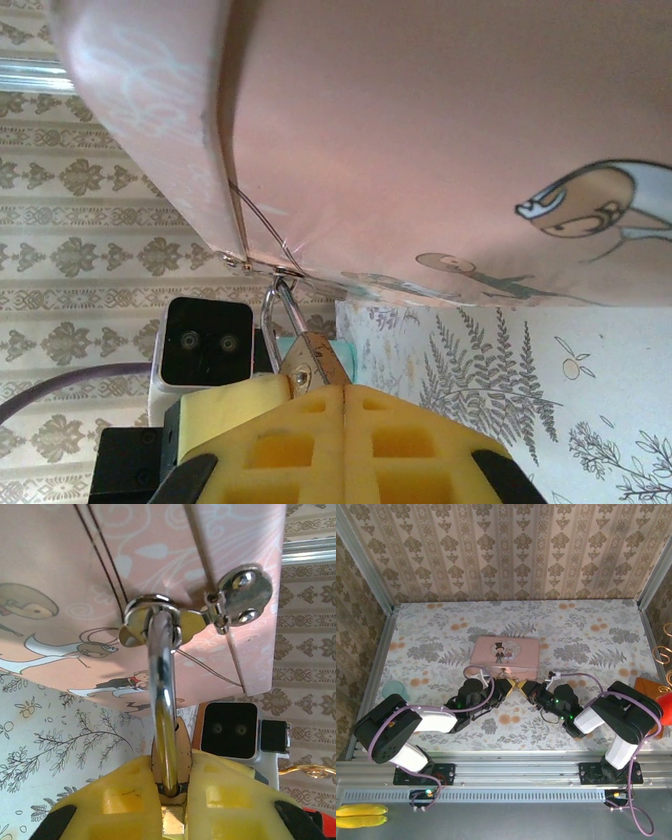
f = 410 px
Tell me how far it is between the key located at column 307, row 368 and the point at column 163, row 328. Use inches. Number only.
4.2
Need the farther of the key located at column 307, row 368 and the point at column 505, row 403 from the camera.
point at column 505, row 403
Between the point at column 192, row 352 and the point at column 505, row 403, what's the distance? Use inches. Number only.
6.0
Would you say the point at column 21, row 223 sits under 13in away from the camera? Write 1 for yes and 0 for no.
0
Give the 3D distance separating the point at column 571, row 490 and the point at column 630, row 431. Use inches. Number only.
1.7
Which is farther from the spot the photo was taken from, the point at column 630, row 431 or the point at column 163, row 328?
point at column 163, row 328
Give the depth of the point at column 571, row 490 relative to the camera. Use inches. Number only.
6.2
